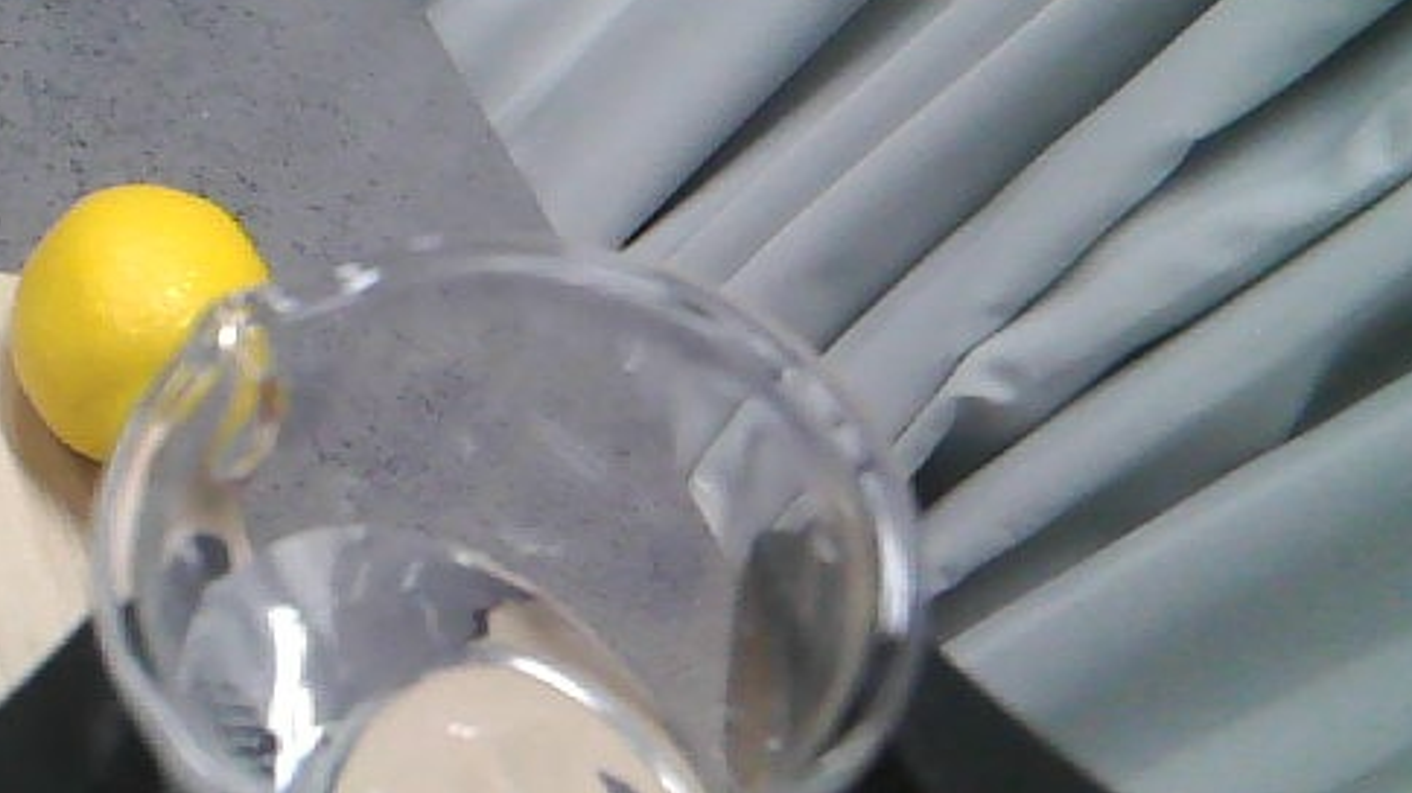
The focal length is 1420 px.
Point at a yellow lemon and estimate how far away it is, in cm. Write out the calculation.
Pixel: (132, 316)
Edges: (30, 402), (210, 199)
Span in pixels = √((210 - 30)² + (402 - 199)²) = 271 px
True span ≈ 6.7 cm
Distance = focal length × true span / span in pixels = 1420 × 6.7 / 271 = 35.1 cm
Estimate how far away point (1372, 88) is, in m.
0.53
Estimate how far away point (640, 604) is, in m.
0.12
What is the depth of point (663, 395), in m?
0.11
